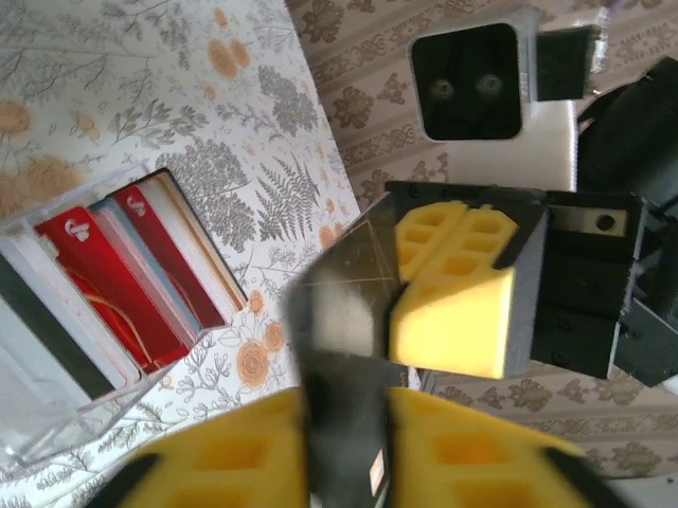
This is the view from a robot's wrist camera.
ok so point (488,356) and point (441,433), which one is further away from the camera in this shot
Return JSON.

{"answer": "point (488,356)"}

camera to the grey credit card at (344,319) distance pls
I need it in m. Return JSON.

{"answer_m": 0.088}

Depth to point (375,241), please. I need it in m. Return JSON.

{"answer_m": 0.099}

